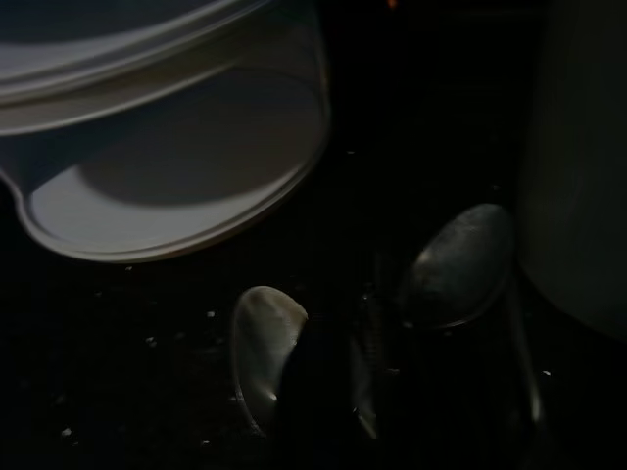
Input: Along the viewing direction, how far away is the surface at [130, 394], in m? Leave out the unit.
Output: 0.15
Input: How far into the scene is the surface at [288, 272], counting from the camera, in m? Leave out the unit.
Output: 0.14
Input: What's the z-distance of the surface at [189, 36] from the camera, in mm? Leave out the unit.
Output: 113
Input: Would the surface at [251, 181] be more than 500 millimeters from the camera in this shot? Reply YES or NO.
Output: NO
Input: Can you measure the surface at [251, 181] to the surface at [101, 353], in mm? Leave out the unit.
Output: 100
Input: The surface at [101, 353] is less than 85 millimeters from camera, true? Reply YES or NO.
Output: NO
